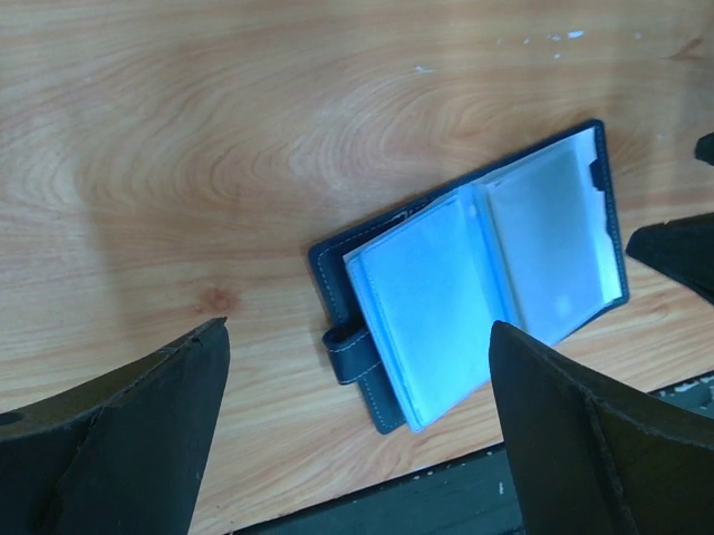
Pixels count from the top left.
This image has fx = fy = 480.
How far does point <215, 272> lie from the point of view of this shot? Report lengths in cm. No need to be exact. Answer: Roughly 19 cm.
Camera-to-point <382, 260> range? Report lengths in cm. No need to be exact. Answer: Roughly 19 cm.
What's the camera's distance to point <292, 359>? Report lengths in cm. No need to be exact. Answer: Roughly 21 cm.
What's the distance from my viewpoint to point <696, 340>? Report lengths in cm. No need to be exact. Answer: Roughly 31 cm.
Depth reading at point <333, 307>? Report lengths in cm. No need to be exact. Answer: Roughly 21 cm.
